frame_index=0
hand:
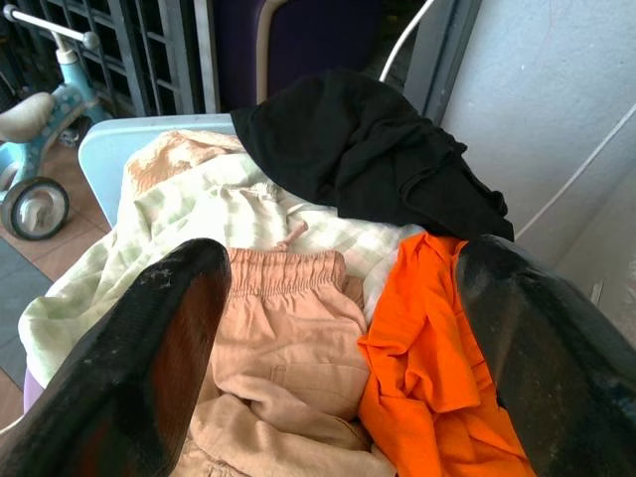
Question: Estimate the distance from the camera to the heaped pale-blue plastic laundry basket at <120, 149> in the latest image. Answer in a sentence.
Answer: From where the picture was taken, the heaped pale-blue plastic laundry basket at <120, 149> in the latest image is about 406 mm away.

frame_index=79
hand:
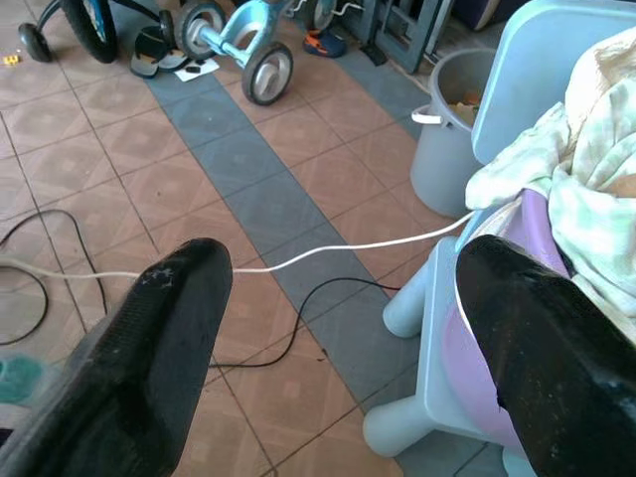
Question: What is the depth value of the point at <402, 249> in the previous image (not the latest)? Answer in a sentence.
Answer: The camera sees the point at <402, 249> in the previous image (not the latest) at a depth of 283 mm.

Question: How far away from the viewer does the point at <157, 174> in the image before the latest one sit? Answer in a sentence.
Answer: The point at <157, 174> in the image before the latest one is at a depth of 376 mm.

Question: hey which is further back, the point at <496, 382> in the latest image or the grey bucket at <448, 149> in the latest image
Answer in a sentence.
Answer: When the point at <496, 382> in the latest image and the grey bucket at <448, 149> in the latest image are compared by camera distance, the farther is the grey bucket at <448, 149> in the latest image.

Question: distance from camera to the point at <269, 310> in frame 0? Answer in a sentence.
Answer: From where the picture was taken, the point at <269, 310> in frame 0 is about 266 mm away.

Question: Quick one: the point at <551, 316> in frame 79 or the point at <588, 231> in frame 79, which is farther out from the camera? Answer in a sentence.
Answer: Between the point at <551, 316> in frame 79 and the point at <588, 231> in frame 79, the one that lies farther from the camera is the point at <588, 231> in frame 79.

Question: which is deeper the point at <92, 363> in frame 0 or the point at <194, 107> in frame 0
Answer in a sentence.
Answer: Ranking the point at <92, 363> in frame 0 and the point at <194, 107> in frame 0 by depth, the farther comes out as the point at <194, 107> in frame 0.

